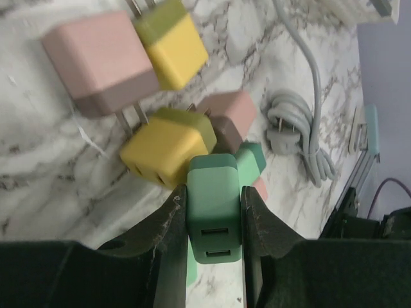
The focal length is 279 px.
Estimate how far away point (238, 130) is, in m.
0.20
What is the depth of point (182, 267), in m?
0.10
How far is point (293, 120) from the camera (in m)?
0.28
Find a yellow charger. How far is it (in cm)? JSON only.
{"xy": [164, 144], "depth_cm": 15.8}
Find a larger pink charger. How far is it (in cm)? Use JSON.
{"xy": [99, 61], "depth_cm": 13.3}
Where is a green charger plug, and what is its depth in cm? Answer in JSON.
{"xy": [214, 219], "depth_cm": 12.6}
